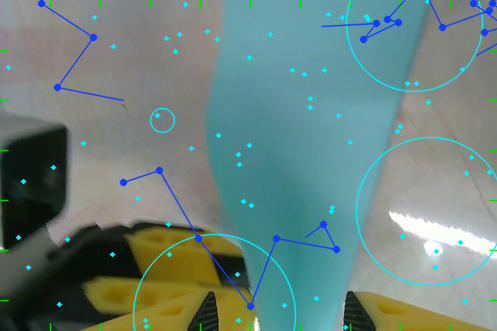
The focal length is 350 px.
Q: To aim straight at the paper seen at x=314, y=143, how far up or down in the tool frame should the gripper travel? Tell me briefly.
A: 0.8 in up relative to the gripper axis.
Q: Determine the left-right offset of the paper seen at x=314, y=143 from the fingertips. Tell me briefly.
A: Approximately 0.6 in right.
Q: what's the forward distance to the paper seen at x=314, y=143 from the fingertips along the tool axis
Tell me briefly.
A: Estimated 3.0 in.
